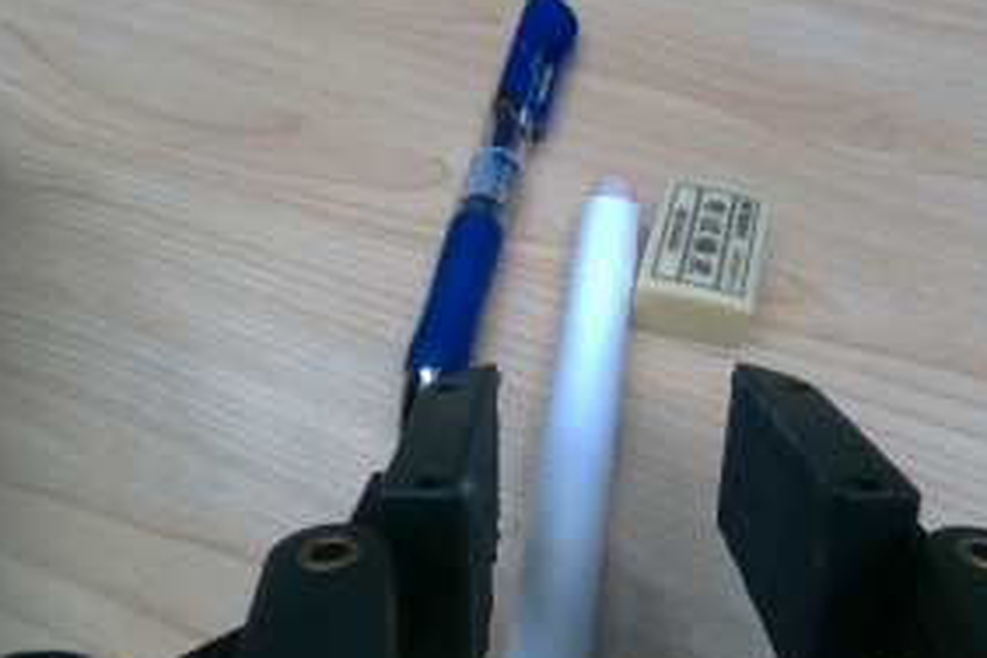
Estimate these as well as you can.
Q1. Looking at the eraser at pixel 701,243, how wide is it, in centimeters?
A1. 2.1

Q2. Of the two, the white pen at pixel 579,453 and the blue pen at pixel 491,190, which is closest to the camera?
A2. white pen

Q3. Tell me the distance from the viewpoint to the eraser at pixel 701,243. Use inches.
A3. 5.9

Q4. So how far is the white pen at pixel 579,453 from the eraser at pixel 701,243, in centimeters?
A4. 5.2

